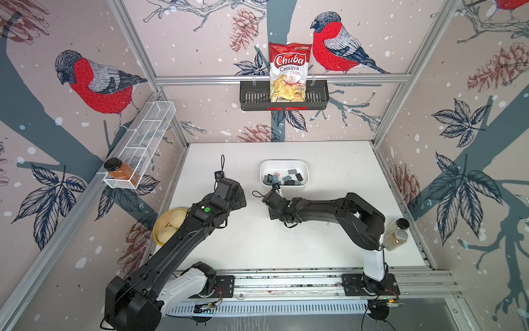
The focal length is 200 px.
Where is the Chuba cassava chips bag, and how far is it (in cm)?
(288, 79), 86.7 cm
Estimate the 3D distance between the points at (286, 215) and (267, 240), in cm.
24.1
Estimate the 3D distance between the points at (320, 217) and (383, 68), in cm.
79.7
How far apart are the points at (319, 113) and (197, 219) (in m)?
0.892
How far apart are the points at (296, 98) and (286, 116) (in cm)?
28.1
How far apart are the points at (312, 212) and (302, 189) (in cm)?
40.5
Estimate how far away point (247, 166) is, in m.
1.131
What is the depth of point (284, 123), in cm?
120.1
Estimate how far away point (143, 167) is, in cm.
72.2
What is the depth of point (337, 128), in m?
1.231
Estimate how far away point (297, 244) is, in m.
0.853
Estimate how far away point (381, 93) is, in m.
1.053
